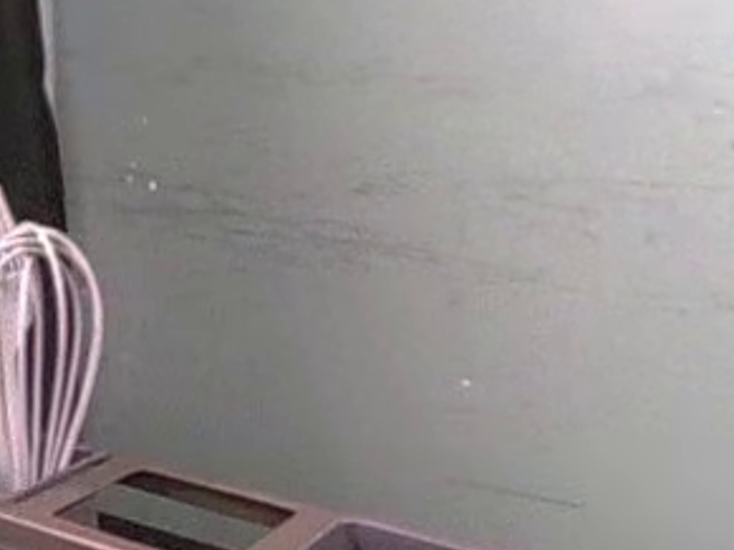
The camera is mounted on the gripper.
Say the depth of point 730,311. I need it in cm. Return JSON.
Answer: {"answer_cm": 76.2}
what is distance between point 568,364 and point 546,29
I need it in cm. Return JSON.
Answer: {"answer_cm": 25.8}
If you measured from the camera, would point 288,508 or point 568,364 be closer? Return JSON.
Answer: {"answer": "point 288,508"}
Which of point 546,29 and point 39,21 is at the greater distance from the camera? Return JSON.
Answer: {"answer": "point 39,21"}
